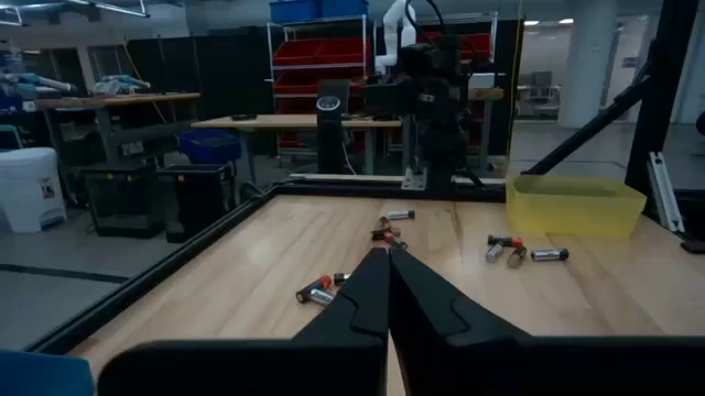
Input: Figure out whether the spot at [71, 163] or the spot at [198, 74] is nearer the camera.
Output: The spot at [71, 163]
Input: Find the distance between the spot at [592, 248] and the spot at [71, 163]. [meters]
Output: 4.03 meters
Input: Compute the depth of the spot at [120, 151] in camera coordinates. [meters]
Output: 3.40 meters
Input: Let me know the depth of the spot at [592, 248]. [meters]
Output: 0.53 meters
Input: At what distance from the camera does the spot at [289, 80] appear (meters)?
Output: 3.97 meters
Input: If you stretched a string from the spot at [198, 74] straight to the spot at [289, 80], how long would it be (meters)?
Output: 1.25 meters
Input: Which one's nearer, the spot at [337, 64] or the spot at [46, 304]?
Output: The spot at [46, 304]
